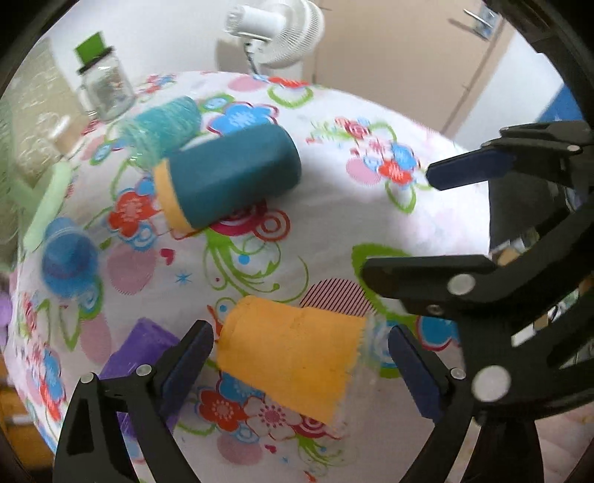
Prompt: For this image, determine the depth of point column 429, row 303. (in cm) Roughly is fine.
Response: 6 centimeters.

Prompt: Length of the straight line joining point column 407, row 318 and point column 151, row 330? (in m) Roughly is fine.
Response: 0.18 meters.

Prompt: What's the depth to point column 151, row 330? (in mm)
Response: 112 millimeters.

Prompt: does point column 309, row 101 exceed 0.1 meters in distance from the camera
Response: Yes.

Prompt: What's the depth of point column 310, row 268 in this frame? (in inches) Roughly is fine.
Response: 7 inches.

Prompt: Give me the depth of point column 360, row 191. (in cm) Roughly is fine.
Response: 20 centimeters.

